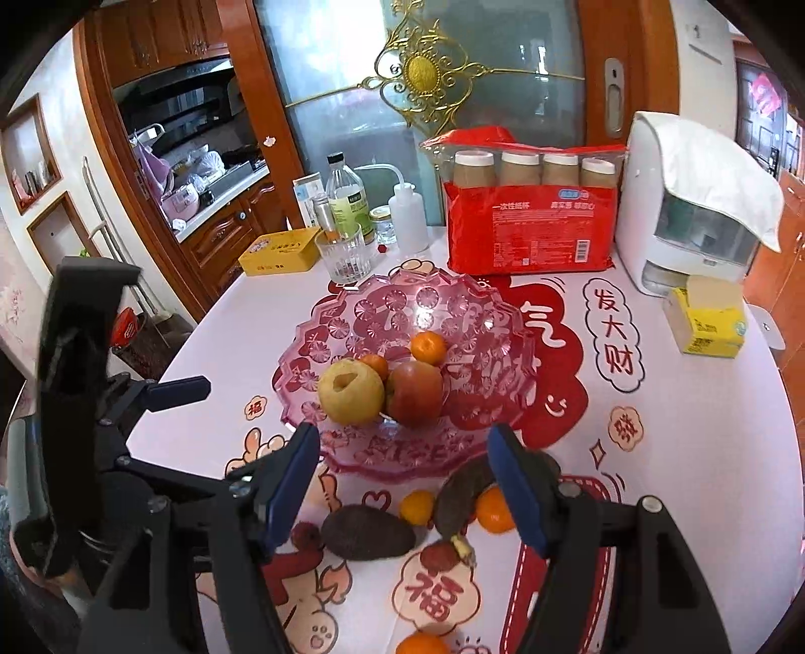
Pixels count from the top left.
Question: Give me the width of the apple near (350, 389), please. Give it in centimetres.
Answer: Approximately 6.6 centimeters.

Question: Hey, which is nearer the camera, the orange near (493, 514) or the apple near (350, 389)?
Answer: The orange.

